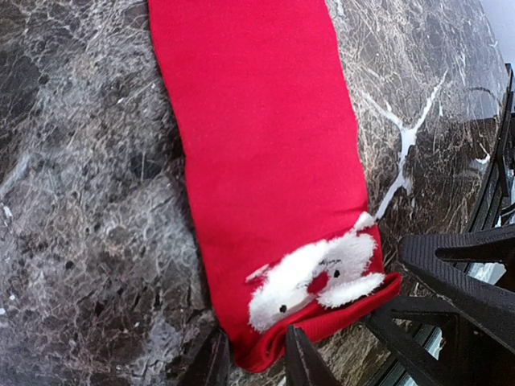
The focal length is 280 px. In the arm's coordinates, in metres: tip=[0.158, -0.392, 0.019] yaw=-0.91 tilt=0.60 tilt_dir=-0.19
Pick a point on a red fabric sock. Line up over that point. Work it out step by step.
Red fabric sock: pixel (288, 236)
Going straight down, the gripper lands at: (256, 337)
Offset right in the picture ≈ 0.015 m
Offset up in the picture ≈ 0.036 m
Picture right, in the arm's axes = (cos(yaw), sin(yaw)) = (cos(-0.91), sin(-0.91)) = (0.614, -0.790)
Picture up, in the arm's axes = (-sin(yaw), cos(yaw)) = (0.790, 0.614)
Move = offset right × picture right + offset up × picture up = 0.015 × (0.614, -0.790) + 0.036 × (0.790, 0.614) = (0.038, 0.010) m
Target = tip + move = (0.158, -0.392) + (0.038, 0.010) = (0.196, -0.382) m
Length of the move = √(0.038² + 0.010²) = 0.039 m
Lined up before moving (within 0.02 m)? 0.039 ≥ 0.02, so no
